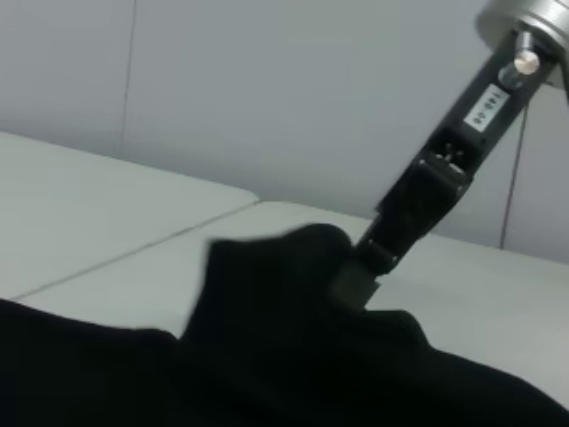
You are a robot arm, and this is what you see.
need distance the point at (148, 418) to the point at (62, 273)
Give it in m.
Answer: 0.211 m
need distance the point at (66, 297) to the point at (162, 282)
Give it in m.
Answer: 0.072 m
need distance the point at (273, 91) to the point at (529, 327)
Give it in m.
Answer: 0.323 m
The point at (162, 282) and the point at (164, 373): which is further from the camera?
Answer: The point at (162, 282)
